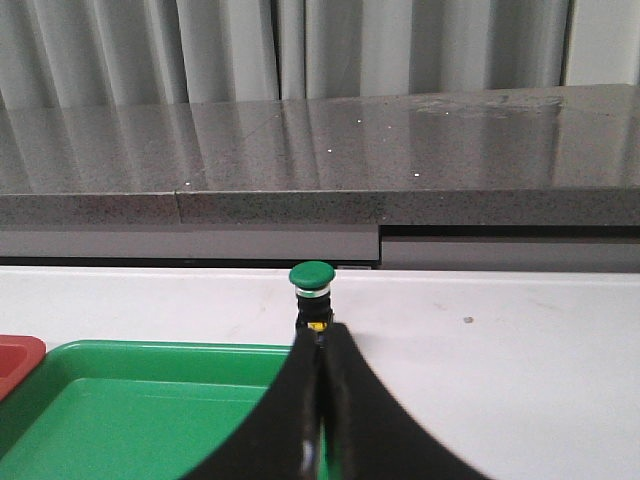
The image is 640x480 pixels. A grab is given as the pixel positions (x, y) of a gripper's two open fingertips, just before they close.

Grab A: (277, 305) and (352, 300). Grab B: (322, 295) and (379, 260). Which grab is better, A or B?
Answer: A

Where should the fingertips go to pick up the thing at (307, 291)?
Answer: [[279, 306], [349, 300]]

